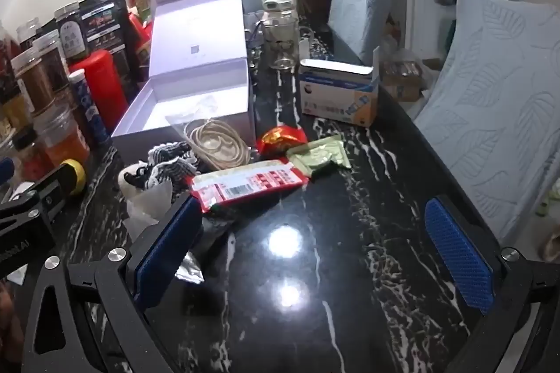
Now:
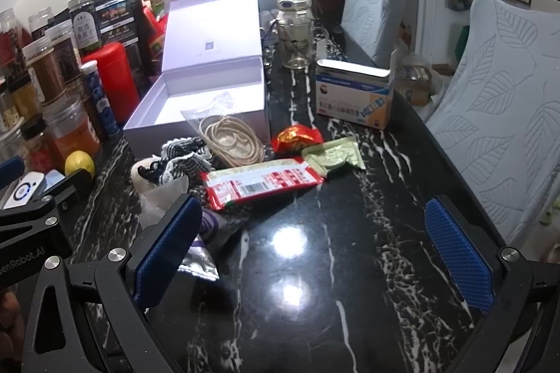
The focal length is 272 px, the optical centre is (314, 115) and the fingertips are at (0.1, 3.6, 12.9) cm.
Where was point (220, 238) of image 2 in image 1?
[206, 241]
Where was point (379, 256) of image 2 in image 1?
[366, 255]
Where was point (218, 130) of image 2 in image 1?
[202, 133]
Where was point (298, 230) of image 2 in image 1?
[284, 231]
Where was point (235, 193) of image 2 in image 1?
[220, 196]
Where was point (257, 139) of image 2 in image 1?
[241, 141]
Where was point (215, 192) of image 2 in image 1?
[200, 195]
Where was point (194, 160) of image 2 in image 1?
[179, 164]
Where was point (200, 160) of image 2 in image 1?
[185, 164]
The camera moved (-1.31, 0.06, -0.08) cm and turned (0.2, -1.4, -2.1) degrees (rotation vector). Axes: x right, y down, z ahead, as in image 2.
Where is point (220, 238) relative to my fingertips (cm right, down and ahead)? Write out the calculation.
Match in image 1: (206, 241)
Lens distortion: too large to triangulate
Depth by eye ~ 23.7 cm
Right of the camera ~ -9.2 cm
Down from the camera ~ 12.1 cm
From the fingertips = (right, down, depth) - fingertips = (-9.2, 12.1, 23.7) - (0.1, 3.6, 12.9) = (-9.3, 8.5, 10.8) cm
Between the fingers? no
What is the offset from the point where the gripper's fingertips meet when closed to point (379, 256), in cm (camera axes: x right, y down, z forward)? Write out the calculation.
Match in image 1: (366, 255)
Lens distortion: too large to triangulate
Depth by eye ~ 22.9 cm
Right of the camera ~ 6.3 cm
Down from the camera ~ 13.4 cm
From the fingertips = (right, down, depth) - fingertips = (6.3, 13.4, 22.9) - (0.1, 3.6, 12.9) = (6.2, 9.8, 10.0) cm
Between the fingers? no
